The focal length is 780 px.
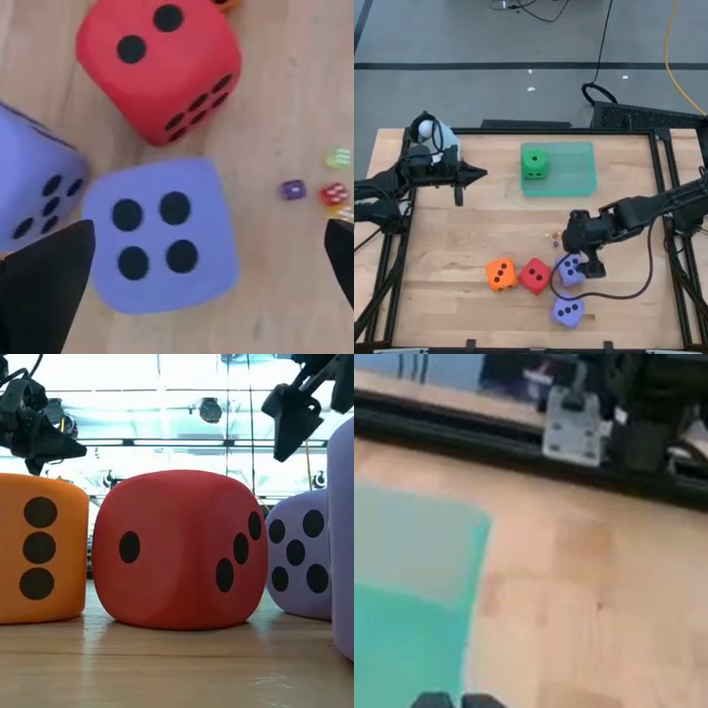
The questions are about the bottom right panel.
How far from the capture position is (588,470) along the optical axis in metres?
0.690

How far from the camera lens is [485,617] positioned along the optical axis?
1.587ft

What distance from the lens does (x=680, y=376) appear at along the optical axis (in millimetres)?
656

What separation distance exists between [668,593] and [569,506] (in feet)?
0.410

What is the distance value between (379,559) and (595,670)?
5.70 inches

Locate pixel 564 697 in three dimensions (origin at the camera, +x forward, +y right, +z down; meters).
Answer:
(0.436, 0.017, 0.092)

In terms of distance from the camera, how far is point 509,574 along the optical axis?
0.537m

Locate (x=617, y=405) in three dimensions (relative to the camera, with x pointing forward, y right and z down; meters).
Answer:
(0.720, 0.071, -0.109)

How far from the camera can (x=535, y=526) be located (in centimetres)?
60.7

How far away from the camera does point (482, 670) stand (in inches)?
17.22

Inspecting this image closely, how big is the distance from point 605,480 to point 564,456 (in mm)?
40

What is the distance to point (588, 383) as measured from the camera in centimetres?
81.1

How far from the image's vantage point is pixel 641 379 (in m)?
0.670

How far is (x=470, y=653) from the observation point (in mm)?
448

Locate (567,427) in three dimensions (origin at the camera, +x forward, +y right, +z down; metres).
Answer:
(0.742, 0.029, -0.094)
